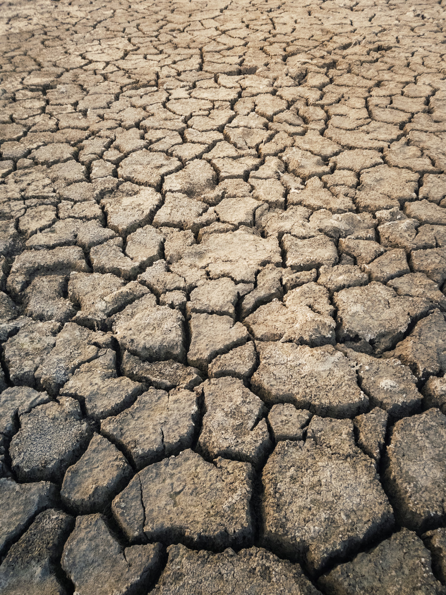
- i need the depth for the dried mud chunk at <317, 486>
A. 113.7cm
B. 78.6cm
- B
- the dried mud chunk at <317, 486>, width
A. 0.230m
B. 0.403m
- A
